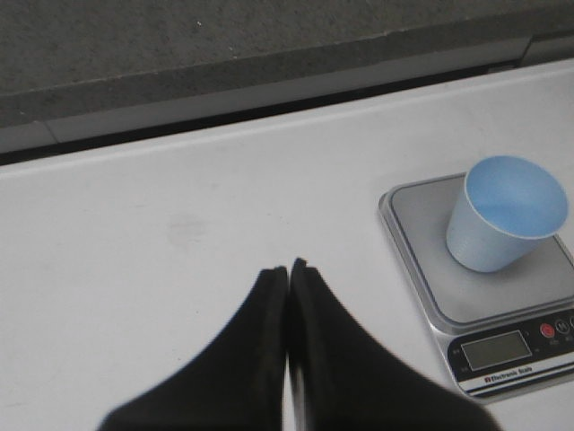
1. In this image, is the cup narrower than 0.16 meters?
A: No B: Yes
B: Yes
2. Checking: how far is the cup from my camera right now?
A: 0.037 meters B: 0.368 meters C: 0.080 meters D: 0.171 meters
B: 0.368 meters
